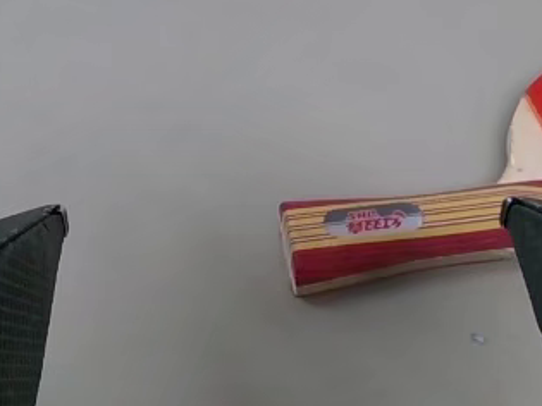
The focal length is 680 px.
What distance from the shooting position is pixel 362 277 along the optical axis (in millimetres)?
218

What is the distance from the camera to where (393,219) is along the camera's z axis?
21.8 centimetres

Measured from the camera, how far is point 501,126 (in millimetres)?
270

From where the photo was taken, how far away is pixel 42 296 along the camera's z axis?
9.4cm

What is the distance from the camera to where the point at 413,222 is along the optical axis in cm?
21.9

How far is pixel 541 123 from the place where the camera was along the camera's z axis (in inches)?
10.71

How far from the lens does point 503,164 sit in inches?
10.14
